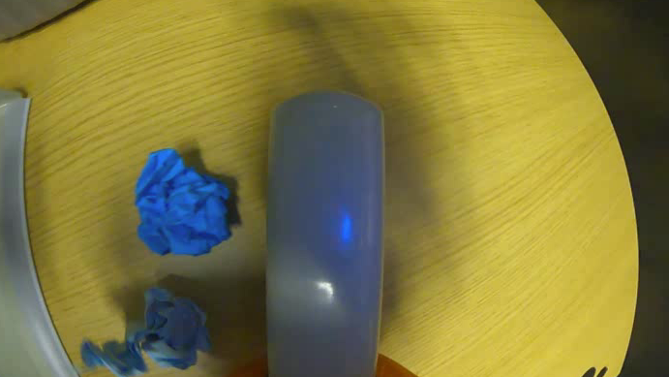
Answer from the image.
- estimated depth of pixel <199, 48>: 0.100 m
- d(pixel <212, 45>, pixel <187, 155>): 0.050 m
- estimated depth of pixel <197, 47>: 0.099 m
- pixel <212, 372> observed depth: 0.105 m
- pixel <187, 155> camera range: 0.101 m
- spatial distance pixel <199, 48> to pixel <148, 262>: 0.094 m
